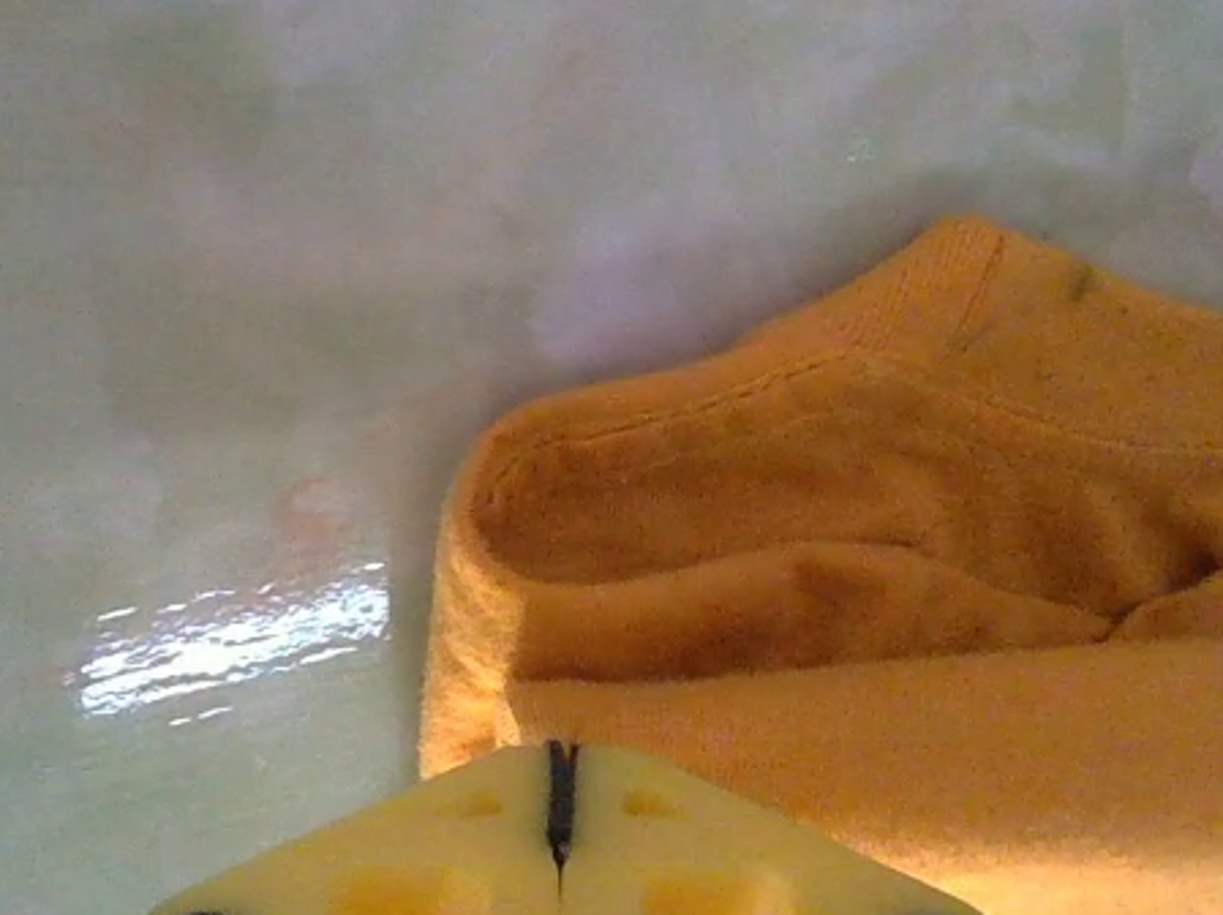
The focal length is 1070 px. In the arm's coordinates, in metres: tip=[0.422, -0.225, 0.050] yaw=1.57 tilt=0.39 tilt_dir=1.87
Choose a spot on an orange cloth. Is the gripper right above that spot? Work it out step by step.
Orange cloth: pixel (1014, 567)
Where the gripper would land: (500, 628)
Offset right in the picture: about 0.080 m
Offset up in the picture: about -0.016 m, after correcting for the viewing angle (in raw pixels, the point is above the landing spot)
Picture right, in the arm's axes = (cos(yaw), sin(yaw)) = (cos(1.57), sin(1.57)) = (0.001, 1.000)
Picture up, in the arm's axes = (-sin(yaw), cos(yaw)) = (-1.000, 0.001)
Move = offset right * picture right + offset up * picture up = 0.080 * (0.001, 1.000) + (-0.016) * (-1.000, 0.001) = (0.016, 0.080) m
New position = tip + move = (0.422, -0.225) + (0.016, 0.080) = (0.438, -0.145) m
Distance to move = sqrt(0.016^2 + 0.080^2) = 0.082 m
Lined up (within 0.02 m)? 0.082 >= 0.02, so no
